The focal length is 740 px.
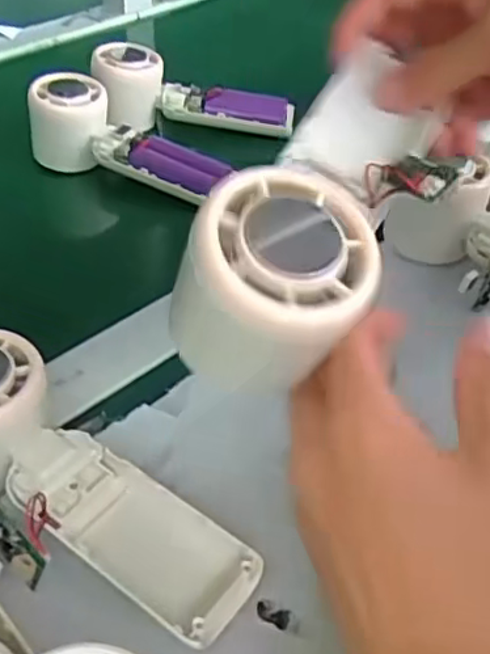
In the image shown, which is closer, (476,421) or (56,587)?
(476,421)

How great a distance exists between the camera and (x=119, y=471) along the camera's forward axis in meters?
0.315

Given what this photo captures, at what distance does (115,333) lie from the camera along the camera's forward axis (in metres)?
0.404

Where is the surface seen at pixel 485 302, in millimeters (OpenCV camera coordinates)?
(131, -14, 408)

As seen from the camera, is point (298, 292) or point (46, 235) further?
point (46, 235)

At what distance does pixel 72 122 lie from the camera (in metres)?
0.521

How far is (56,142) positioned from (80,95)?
38 millimetres

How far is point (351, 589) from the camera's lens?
0.217 m

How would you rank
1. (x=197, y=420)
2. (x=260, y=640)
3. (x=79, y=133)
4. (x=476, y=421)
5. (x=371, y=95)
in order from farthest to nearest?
(x=79, y=133) → (x=197, y=420) → (x=371, y=95) → (x=260, y=640) → (x=476, y=421)

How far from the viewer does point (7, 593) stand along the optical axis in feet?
0.913

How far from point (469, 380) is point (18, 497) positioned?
0.179m

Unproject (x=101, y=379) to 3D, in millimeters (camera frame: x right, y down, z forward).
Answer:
(-75, 27, 387)

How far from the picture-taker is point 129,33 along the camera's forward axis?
2.690 ft

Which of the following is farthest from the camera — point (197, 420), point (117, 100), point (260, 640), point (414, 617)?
point (117, 100)

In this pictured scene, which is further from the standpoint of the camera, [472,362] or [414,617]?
[472,362]

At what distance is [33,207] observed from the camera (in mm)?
566

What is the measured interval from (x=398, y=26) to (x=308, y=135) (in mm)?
73

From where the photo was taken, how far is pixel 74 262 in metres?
0.584

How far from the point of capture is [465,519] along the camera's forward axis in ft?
0.734

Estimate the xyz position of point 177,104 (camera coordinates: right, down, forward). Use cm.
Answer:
(-5.4, -17.8, 58.6)

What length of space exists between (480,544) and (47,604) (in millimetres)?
160

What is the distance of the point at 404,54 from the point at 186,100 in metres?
0.308

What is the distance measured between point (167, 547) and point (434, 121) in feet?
0.673
